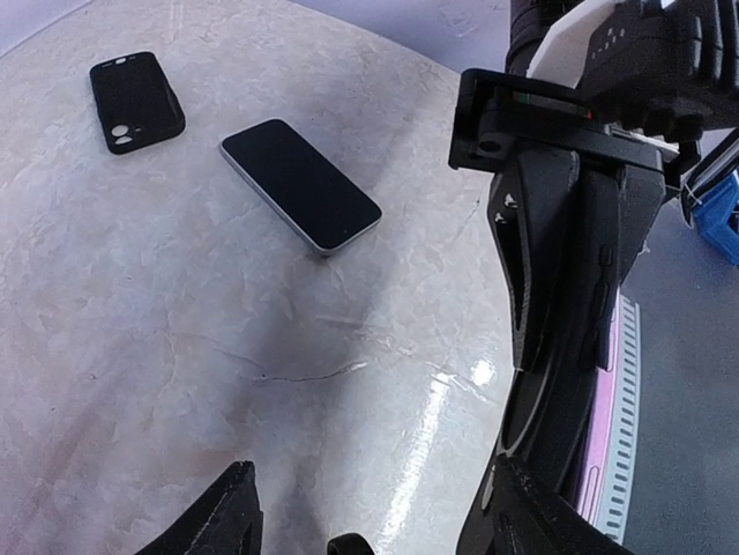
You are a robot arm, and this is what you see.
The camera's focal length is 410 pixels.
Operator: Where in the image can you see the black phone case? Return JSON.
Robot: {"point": [136, 101]}
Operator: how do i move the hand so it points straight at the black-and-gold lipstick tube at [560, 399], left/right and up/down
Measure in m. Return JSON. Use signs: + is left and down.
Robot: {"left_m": null, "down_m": null}
